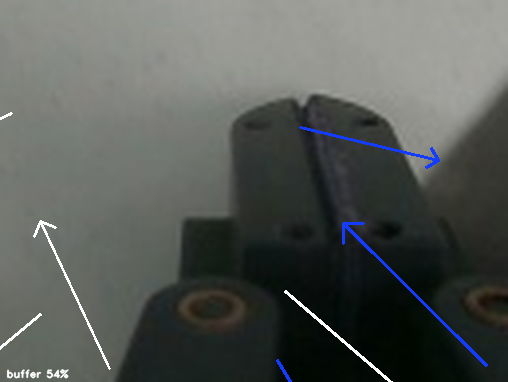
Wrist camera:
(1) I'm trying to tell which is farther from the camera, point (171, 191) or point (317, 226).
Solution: point (171, 191)
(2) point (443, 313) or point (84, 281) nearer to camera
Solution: point (443, 313)
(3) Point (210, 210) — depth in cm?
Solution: 11.3 cm
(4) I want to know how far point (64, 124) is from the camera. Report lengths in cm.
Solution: 11.4 cm
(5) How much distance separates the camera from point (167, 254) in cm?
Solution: 11.4 cm
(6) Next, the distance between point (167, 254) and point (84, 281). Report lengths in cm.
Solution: 1.2 cm
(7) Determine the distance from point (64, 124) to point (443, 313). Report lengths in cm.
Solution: 6.2 cm
